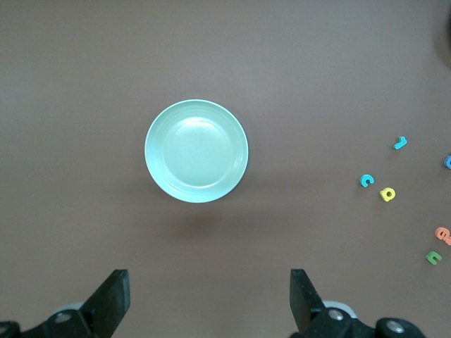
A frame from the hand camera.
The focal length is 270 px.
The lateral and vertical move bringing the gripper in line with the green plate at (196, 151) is 5.1 centimeters to the left and 7.0 centimeters up.
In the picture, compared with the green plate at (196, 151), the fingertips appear lower.
